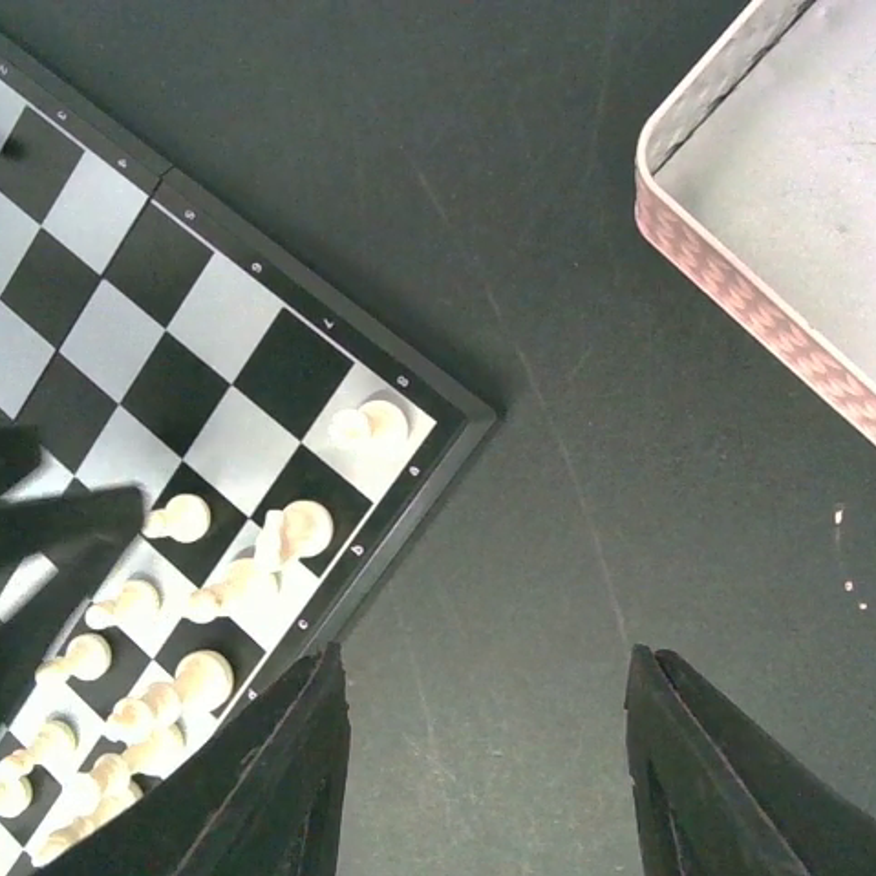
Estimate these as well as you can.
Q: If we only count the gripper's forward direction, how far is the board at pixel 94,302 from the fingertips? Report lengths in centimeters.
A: Approximately 17 centimeters.
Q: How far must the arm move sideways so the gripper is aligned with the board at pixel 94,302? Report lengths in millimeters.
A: 136 millimeters left, more or less.
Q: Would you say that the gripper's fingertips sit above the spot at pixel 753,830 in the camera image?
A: Yep.
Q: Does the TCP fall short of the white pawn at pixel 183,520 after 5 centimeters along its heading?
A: yep
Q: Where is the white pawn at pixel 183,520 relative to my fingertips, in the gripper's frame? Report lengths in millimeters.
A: Move 100 millimeters left, 56 millimeters down and 130 millimeters forward.
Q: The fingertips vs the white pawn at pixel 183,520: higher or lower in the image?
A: In the image, the fingertips appear lower than the white pawn at pixel 183,520.
